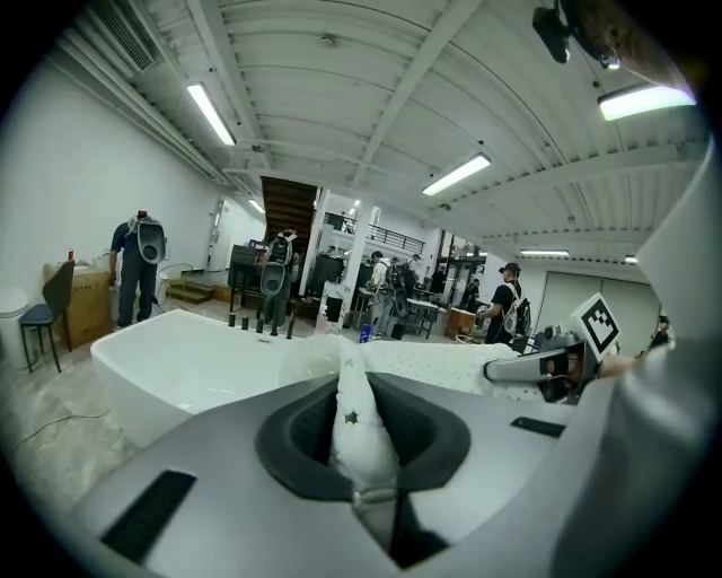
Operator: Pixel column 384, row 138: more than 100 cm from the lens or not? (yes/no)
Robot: yes
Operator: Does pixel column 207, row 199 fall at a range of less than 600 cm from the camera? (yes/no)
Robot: yes
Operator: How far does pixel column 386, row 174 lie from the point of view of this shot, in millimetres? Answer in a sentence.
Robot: Relative to the camera, pixel column 386, row 174 sits at a depth of 2634 mm.
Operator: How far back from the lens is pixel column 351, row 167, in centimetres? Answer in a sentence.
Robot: The camera is separated from pixel column 351, row 167 by 264.5 cm.
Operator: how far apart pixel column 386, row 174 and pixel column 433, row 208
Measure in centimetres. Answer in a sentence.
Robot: Between pixel column 386, row 174 and pixel column 433, row 208, the distance is 143.6 cm.
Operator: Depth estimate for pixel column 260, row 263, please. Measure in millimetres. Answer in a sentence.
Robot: In this image, the depth of pixel column 260, row 263 is roughly 2944 mm.
